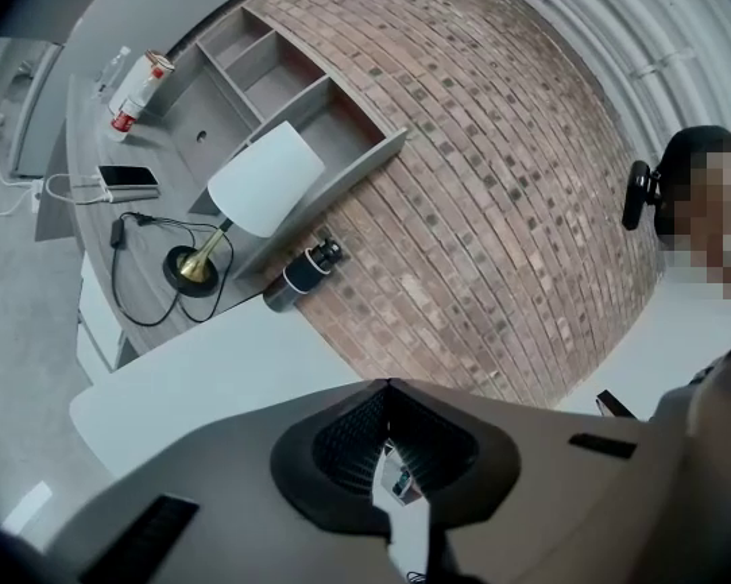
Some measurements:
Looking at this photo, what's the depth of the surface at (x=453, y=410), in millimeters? about 70mm
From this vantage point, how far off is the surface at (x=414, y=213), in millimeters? about 571mm
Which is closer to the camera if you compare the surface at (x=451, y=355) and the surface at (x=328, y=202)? the surface at (x=328, y=202)
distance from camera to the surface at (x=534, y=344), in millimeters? about 645mm
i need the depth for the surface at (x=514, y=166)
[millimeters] about 500mm
